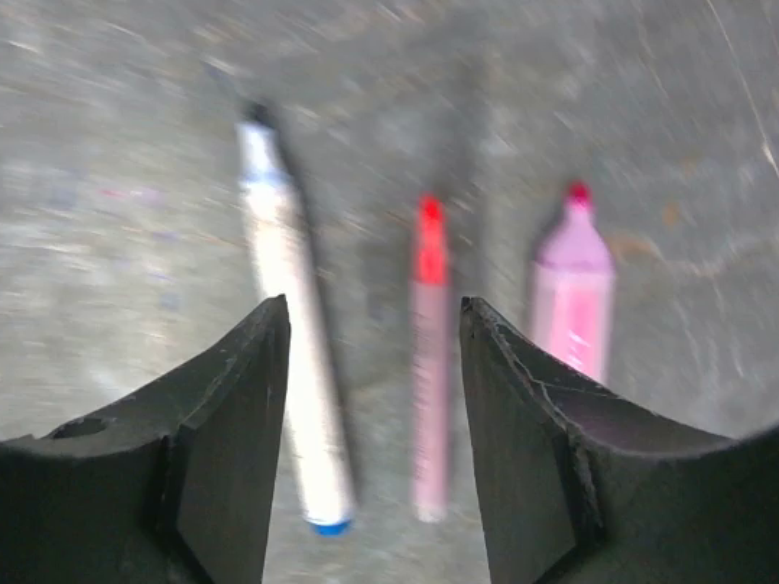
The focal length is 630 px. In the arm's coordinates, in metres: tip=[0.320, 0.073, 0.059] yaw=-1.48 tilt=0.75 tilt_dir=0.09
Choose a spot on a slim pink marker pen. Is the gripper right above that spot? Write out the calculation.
Slim pink marker pen: at (574, 266)
Going straight down, the gripper lands at: (376, 270)
Offset right in the image ≈ 0.059 m
Offset up in the image ≈ 0.004 m
Image right, in the arm's axes = (cos(yaw), sin(yaw)) = (cos(-1.48), sin(-1.48)) = (0.091, -0.996)
Image up, in the arm's axes = (-sin(yaw), cos(yaw)) = (0.996, 0.091)
Move = offset right × image right + offset up × image up = 0.059 × (0.091, -0.996) + 0.004 × (0.996, 0.091) = (0.009, -0.058) m
Goal = tip + move = (0.320, 0.073) + (0.009, -0.058) = (0.329, 0.015) m
Length of the move = √(0.009² + (-0.058)²) = 0.059 m
Lined up (within 0.02 m)? 0.059 ≥ 0.02, so no
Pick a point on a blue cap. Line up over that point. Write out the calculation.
Blue cap: at (327, 529)
Going straight down, the gripper lands at: (376, 270)
Offset right in the image ≈ -0.016 m
Offset up in the image ≈ -0.084 m
Image right, in the arm's axes = (cos(yaw), sin(yaw)) = (cos(-1.48), sin(-1.48)) = (0.091, -0.996)
Image up, in the arm's axes = (-sin(yaw), cos(yaw)) = (0.996, 0.091)
Move = offset right × image right + offset up × image up = -0.016 × (0.091, -0.996) + (-0.084) × (0.996, 0.091) = (-0.085, 0.008) m
Goal = tip + move = (0.320, 0.073) + (-0.085, 0.008) = (0.235, 0.081) m
Length of the move = √((-0.085)² + 0.008²) = 0.085 m
Lined up before the move (within 0.02 m)? 0.085 ≥ 0.02, so no
